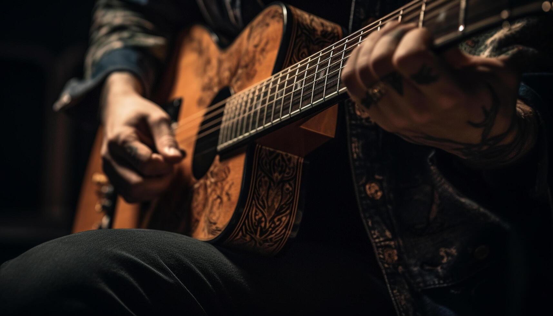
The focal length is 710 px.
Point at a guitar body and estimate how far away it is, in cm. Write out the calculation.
Position in the image: (243, 172)
Edge pixels: (170, 230), (307, 13)
Apparent span = sqrt((307 - 170)^2 + (230 - 13)^2) = 257 px
Actual span: about 26.6 cm
Distance = focal length * actual span / apparent span = 710 * 26.6 / 257 = 73.5 cm
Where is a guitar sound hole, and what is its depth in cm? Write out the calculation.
Position in the image: (208, 137)
Edge pixels: (196, 178), (222, 89)
Apparent span = sqrt((222 - 196)^2 + (178 - 89)^2) = 93 px
Actual span: about 10.3 cm
Distance = focal length * actual span / apparent span = 710 * 10.3 / 93 = 78.6 cm
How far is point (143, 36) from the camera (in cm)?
101.7
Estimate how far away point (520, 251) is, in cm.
60.8
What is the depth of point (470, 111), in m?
0.528
